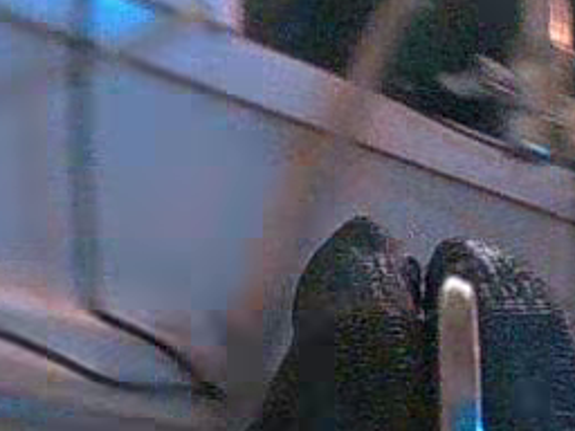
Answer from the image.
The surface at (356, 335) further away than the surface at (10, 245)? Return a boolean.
false
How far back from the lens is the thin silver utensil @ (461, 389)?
0.068 meters
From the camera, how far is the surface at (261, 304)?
0.588 meters
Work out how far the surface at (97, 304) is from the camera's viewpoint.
0.562 meters
